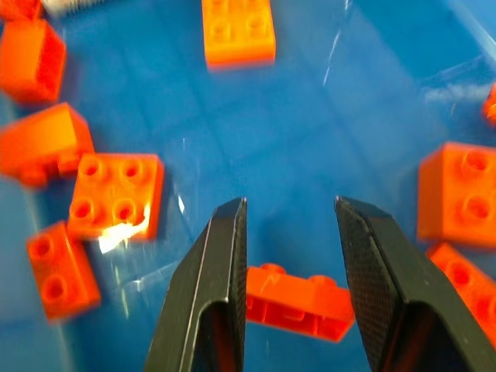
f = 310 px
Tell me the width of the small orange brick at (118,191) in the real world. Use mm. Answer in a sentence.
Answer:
To fit around the small orange brick at (118,191), the fingers should spread 33 mm.
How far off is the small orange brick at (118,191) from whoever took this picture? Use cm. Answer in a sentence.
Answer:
The small orange brick at (118,191) appears at a camera distance of 12.0 cm.
